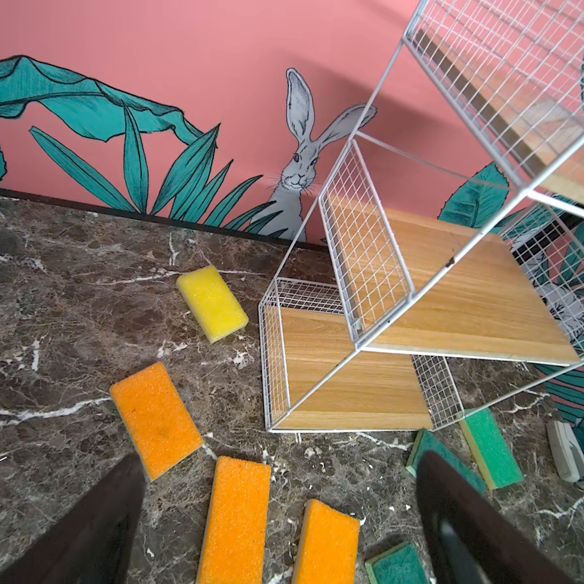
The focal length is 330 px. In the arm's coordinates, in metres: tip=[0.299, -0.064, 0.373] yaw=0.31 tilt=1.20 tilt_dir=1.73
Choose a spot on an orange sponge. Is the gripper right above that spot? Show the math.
Orange sponge: at (165, 434)
Going straight down, the gripper lands at: (157, 550)
Gap right in the picture ≈ -0.016 m (as if seen from straight overhead; perspective puts the point's pixel right of the landing spot)
Gap up in the picture ≈ 0.104 m
Picture right, in the arm's axes = (cos(yaw), sin(yaw)) = (cos(0.31), sin(0.31)) = (0.952, 0.305)
Picture up, in the arm's axes = (-sin(yaw), cos(yaw)) = (-0.305, 0.952)
Move = gap right × picture right + gap up × picture up = -0.016 × (0.952, 0.305) + 0.104 × (-0.305, 0.952) = (-0.047, 0.094) m
New position = tip + move = (0.299, -0.064) + (-0.047, 0.094) = (0.252, 0.030) m
Length of the move = √((-0.047)² + 0.094²) = 0.105 m
Lined up (within 0.02 m)? 0.105 ≥ 0.02, so no
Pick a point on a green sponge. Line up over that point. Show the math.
Green sponge: at (395, 566)
Going straight down, the gripper lands at: (157, 550)
Gap right in the picture ≈ 0.288 m
Gap up in the picture ≈ -0.012 m
Picture right, in the arm's axes = (cos(yaw), sin(yaw)) = (cos(0.31), sin(0.31)) = (0.952, 0.305)
Picture up, in the arm's axes = (-sin(yaw), cos(yaw)) = (-0.305, 0.952)
Move = gap right × picture right + gap up × picture up = 0.288 × (0.952, 0.305) + (-0.012) × (-0.305, 0.952) = (0.278, 0.076) m
New position = tip + move = (0.299, -0.064) + (0.278, 0.076) = (0.577, 0.012) m
Length of the move = √(0.278² + 0.076²) = 0.288 m
Lined up before the move (within 0.02 m)? 0.288 ≥ 0.02, so no
